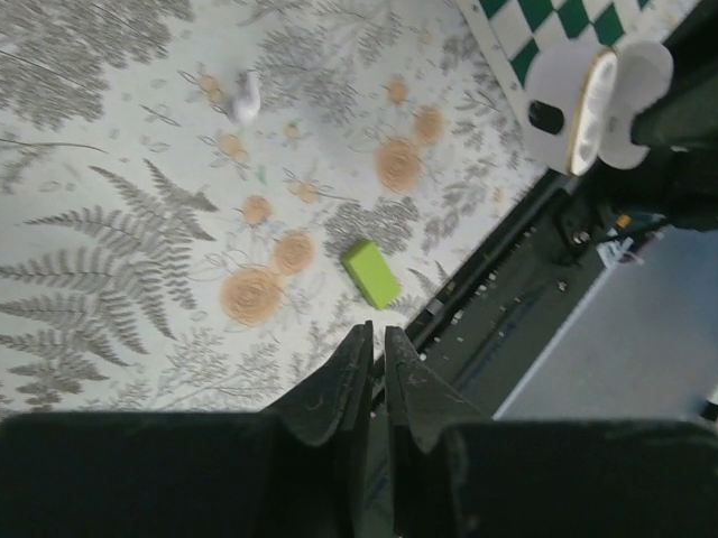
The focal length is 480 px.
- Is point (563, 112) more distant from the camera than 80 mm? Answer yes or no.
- yes
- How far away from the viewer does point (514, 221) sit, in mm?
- I'd say 446 mm.
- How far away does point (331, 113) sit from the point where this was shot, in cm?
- It's about 33.6 cm away.
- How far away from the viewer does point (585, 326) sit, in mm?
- Close to 524 mm.
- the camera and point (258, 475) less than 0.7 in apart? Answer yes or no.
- no
